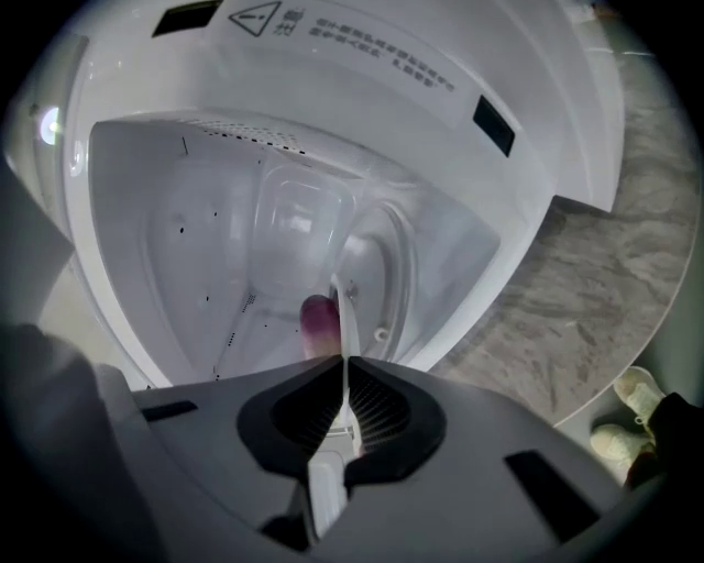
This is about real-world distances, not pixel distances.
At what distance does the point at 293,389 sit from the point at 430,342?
0.084 meters

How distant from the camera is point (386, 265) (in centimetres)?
15.0

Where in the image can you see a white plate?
(342,320)

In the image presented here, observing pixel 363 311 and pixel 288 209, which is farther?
pixel 288 209

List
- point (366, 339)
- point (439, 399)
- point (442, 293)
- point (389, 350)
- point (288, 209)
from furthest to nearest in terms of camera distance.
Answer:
point (288, 209), point (366, 339), point (389, 350), point (442, 293), point (439, 399)

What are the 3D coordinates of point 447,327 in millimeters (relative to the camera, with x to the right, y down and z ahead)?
(57, 28, 90)

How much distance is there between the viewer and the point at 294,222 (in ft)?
0.947

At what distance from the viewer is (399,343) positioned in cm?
11.8

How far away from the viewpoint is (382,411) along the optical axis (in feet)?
0.235

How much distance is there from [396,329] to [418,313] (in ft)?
0.083

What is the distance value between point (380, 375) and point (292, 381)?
44 millimetres

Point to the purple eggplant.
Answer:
(318, 322)

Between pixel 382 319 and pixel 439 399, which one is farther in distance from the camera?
pixel 382 319

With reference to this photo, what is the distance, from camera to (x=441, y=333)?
0.304 ft

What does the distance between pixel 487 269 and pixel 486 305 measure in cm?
2.5

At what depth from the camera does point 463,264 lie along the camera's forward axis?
79 millimetres

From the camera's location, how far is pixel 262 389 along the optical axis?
61 mm

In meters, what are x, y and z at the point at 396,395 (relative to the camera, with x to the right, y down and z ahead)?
(0.020, 0.052, 0.065)

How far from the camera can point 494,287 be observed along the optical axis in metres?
0.074
